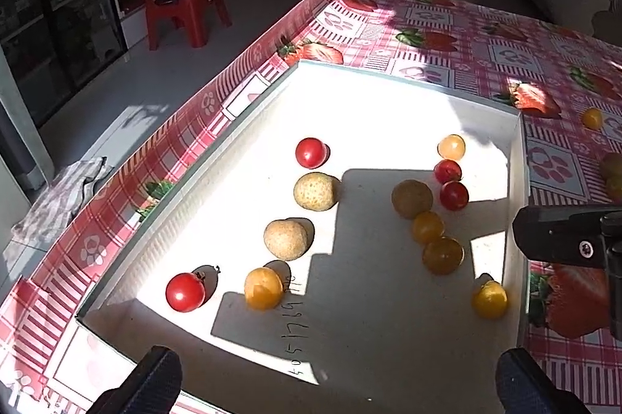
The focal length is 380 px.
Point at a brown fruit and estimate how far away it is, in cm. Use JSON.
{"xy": [410, 198], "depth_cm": 22.9}
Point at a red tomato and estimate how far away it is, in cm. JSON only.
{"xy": [184, 292], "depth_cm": 18.7}
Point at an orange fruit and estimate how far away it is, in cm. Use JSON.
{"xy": [592, 117], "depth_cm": 32.4}
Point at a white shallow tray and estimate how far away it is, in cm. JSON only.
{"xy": [376, 359], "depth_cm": 18.3}
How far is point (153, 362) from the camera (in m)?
0.090
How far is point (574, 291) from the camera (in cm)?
21.2
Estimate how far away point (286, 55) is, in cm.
37.4
